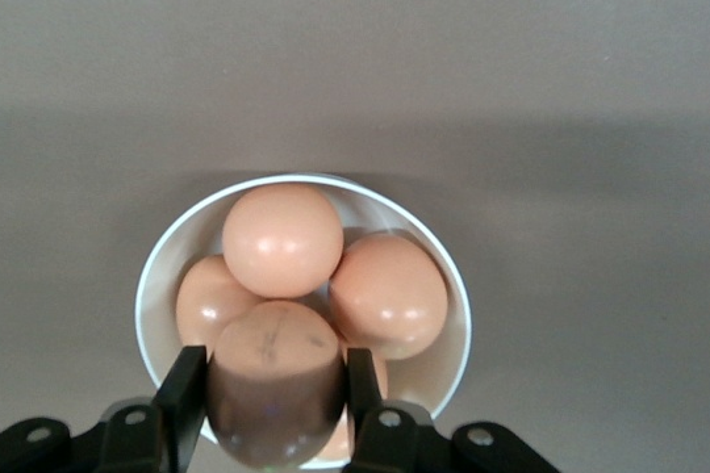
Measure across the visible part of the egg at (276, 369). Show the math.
Physical size ≈ 4.7 cm
Endpoints: (276, 301), (276, 465)
Apparent size = 465 − 301 = 164 px
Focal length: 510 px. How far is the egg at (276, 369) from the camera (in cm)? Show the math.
Distance from the camera = focal length × physical size ÷ apparent size = 510 × 4.7 ÷ 164 = 14.6 cm
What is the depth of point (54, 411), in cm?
25.2
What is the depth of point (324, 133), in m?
0.20
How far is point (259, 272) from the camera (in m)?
0.17
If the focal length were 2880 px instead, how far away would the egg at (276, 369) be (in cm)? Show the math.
Distance from the camera = focal length × physical size ÷ apparent size = 2880 × 4.7 ÷ 164 = 82.5 cm
